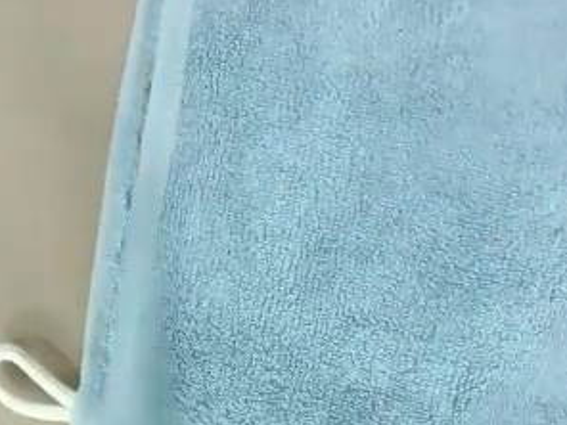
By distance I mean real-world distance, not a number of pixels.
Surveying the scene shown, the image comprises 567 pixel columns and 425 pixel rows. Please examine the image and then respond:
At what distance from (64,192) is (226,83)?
5.4 centimetres

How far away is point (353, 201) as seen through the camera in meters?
0.186

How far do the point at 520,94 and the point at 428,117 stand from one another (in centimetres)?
2.7

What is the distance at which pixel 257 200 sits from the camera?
0.186 meters

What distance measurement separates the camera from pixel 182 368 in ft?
0.638

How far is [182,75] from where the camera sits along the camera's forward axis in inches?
7.10

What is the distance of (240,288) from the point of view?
19.0 cm

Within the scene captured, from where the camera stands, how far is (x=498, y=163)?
184 millimetres

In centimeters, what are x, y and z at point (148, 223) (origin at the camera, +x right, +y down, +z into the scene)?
(-3.7, 0.3, 18.7)

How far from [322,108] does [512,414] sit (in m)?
0.106

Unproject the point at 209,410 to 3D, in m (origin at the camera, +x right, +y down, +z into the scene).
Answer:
(-0.021, 0.058, 0.197)

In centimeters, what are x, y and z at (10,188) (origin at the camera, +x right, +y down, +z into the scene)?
(-7.7, -0.8, 18.6)

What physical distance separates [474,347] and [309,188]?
66mm

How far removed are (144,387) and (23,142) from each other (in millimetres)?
79

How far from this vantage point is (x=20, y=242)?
18.9 centimetres

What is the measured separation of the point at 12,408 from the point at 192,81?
11.3 centimetres

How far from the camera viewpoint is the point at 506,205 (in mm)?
186

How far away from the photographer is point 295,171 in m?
0.185
